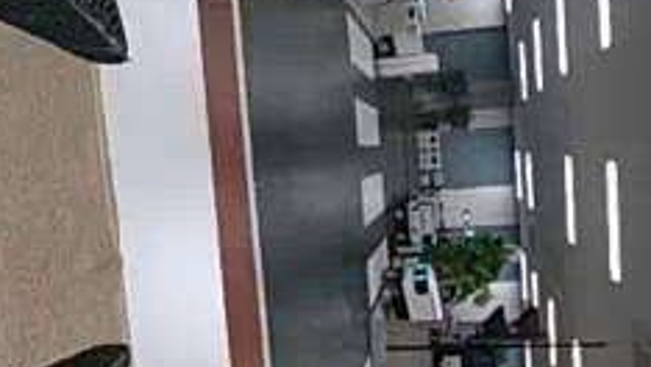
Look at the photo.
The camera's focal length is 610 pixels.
How far into the scene is the spot at pixel <254, 165>, counting from the camera? Answer in a sentence.
=> The spot at pixel <254, 165> appears at a camera distance of 3.46 m.
Quick one: depth of the spot at pixel <432, 145>? Answer in a sentence.
=> In camera coordinates, the spot at pixel <432, 145> has a depth of 11.61 m.
Which of the spot at pixel <374, 207> and the spot at pixel <279, 76> is at the greater distance from the camera? Answer in a sentence.
=> Of the spot at pixel <374, 207> and the spot at pixel <279, 76>, the more remote from the camera is the spot at pixel <374, 207>.
